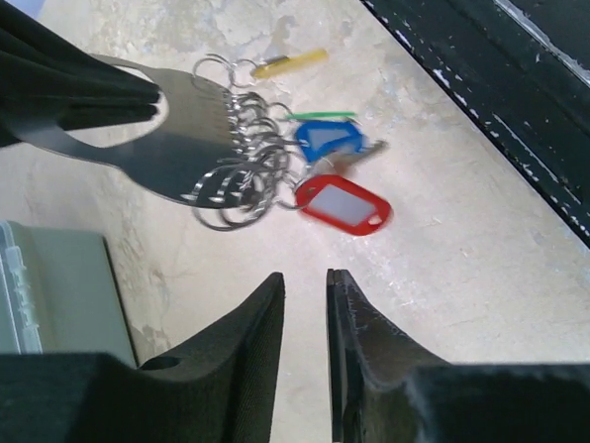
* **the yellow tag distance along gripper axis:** 27.4 cm
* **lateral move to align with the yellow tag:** 3.3 cm to the left
